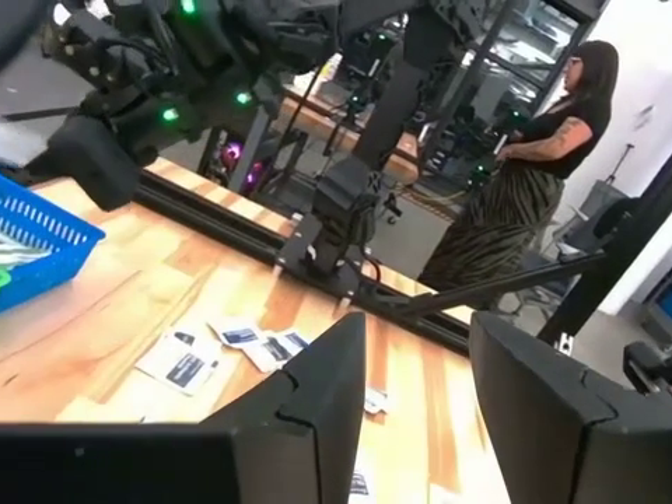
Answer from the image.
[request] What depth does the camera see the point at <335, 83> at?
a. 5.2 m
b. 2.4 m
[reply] b
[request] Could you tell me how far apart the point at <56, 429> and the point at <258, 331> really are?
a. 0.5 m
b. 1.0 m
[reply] a
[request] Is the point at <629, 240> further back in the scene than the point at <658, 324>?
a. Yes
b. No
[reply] b
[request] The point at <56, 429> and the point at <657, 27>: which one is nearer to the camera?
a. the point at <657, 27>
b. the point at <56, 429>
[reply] b
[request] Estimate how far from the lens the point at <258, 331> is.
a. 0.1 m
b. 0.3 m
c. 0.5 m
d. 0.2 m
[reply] c
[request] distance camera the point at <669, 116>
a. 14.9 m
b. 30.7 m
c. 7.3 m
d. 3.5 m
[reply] d
